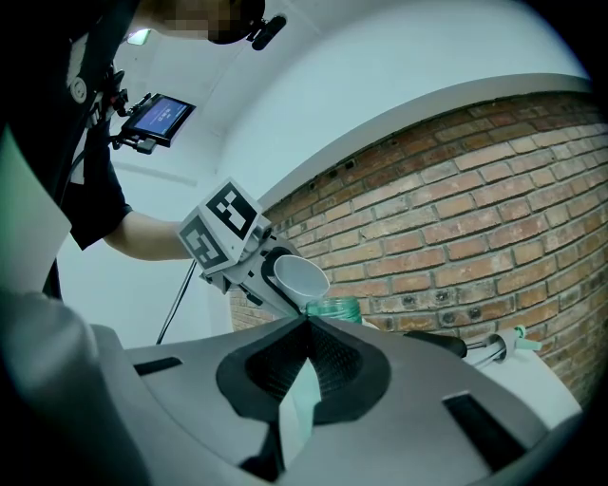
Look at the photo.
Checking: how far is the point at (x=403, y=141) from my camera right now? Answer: The point at (x=403, y=141) sits about 37.4 centimetres away.
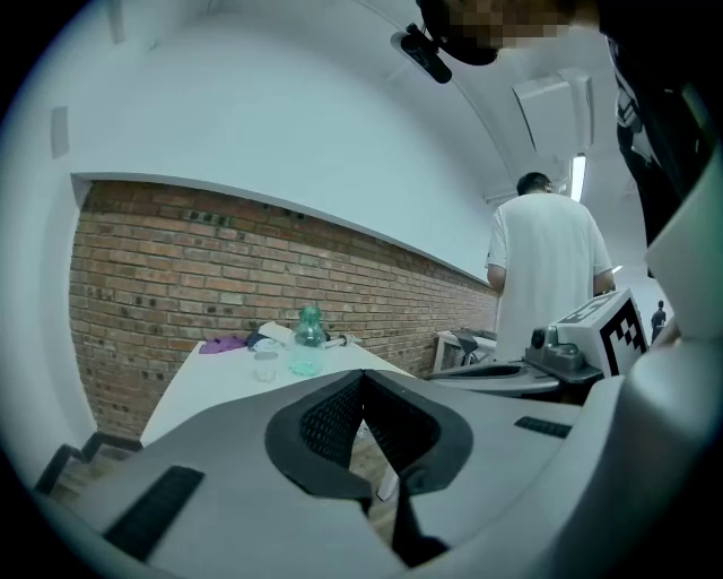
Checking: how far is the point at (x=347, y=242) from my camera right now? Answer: The point at (x=347, y=242) sits about 99.9 centimetres away.
